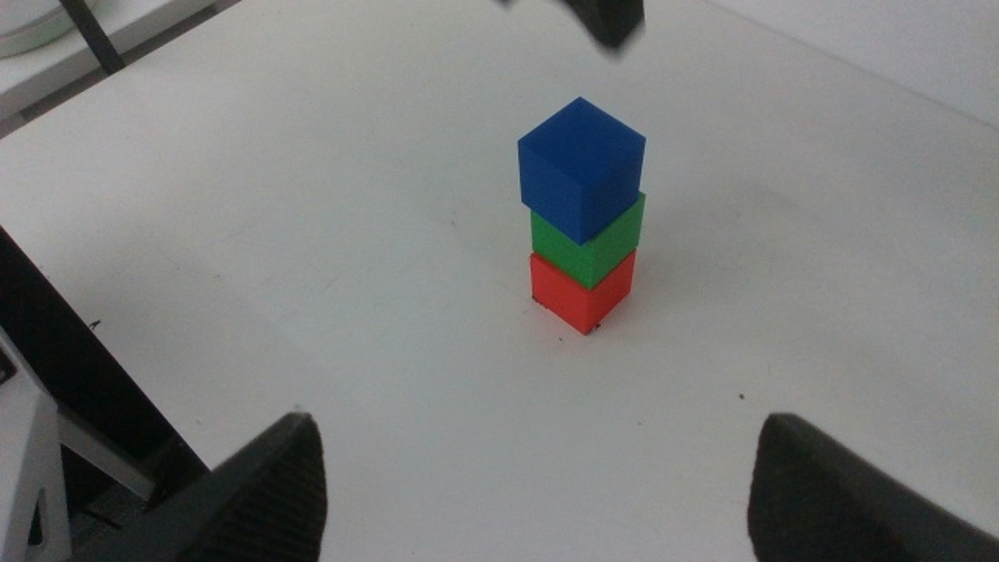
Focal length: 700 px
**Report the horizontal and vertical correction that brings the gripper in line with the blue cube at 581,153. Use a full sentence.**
Centering the claw on the blue cube at 581,153 means moving it 3.5 centimetres to the right and 0.4 centimetres up.

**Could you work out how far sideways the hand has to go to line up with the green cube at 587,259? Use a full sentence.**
The side offset from the fingertips to the green cube at 587,259 works out to 4.4 centimetres to the right.

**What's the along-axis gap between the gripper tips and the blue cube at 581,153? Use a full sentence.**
Along where the gripper points, the separation between its tips and the blue cube at 581,153 is 27.2 centimetres.

